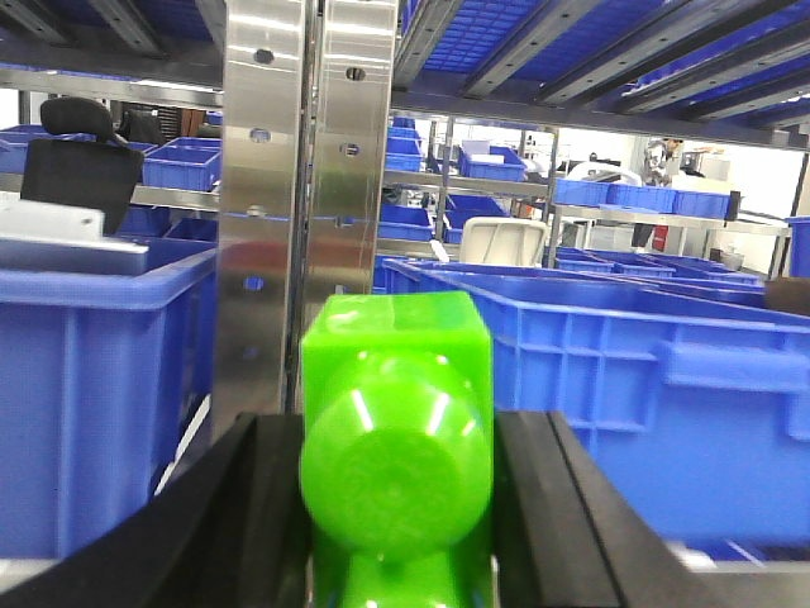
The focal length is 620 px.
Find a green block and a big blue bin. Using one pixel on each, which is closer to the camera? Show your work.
Green block: pixel (394, 366), depth: about 9.0 cm
Big blue bin: pixel (657, 380), depth: about 42.3 cm
Compare the depths: 9.0 < 42.3
Closer to the camera: green block
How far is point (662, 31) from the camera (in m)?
0.761
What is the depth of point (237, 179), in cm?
38.5
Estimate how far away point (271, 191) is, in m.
0.391
